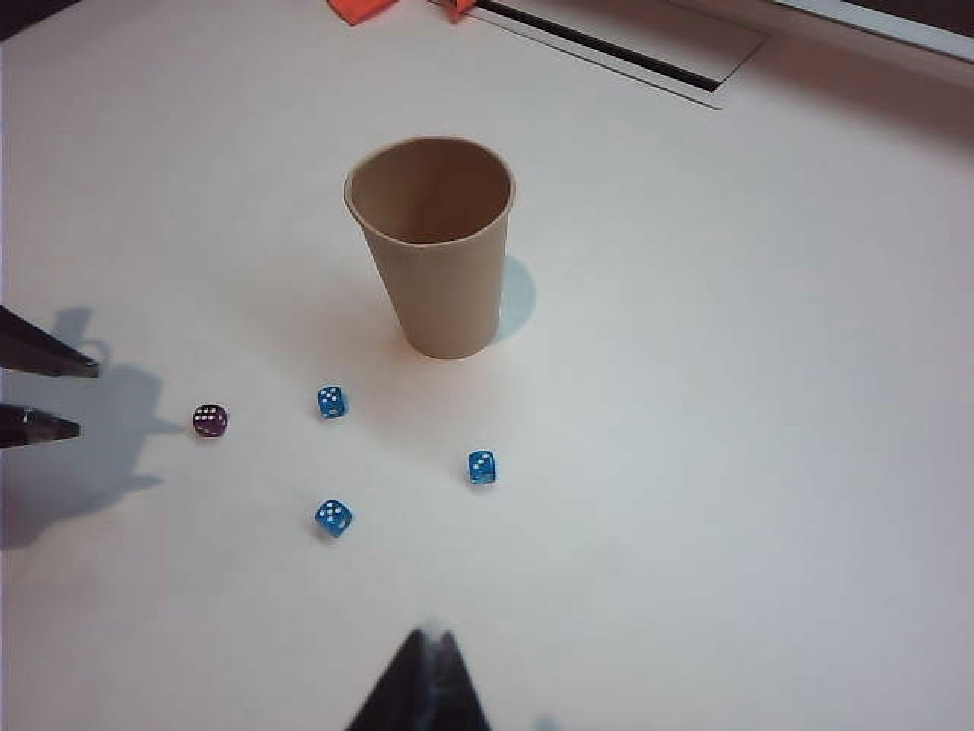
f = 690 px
Query: Assuming the camera doesn't move, which way should the blue dice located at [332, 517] be pushed sideways so it sits in the horizontal centre of the image?
[1] left [2] right
Result: [2] right
Query: Tell me whether the tiny purple die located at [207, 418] needs to go down or up in the image to reach the cup.
[1] up [2] down
Result: [1] up
Query: Hey, the place where the blue dice located at [332, 517] is: how would the tiny purple die located at [207, 418] have to move to get there, in the camera's left/right, up/down and forward/back?
[1] right 2.7 inches, then down 1.6 inches, then back 1.3 inches [2] left 2.7 inches, then up 1.6 inches, then back 1.3 inches [3] right 2.7 inches, then up 1.6 inches, then back 1.3 inches [4] left 2.7 inches, then down 1.6 inches, then back 1.3 inches
Result: [1] right 2.7 inches, then down 1.6 inches, then back 1.3 inches
Query: Compared with the tiny purple die, is the cup further right or left in the photo?
[1] left [2] right
Result: [2] right
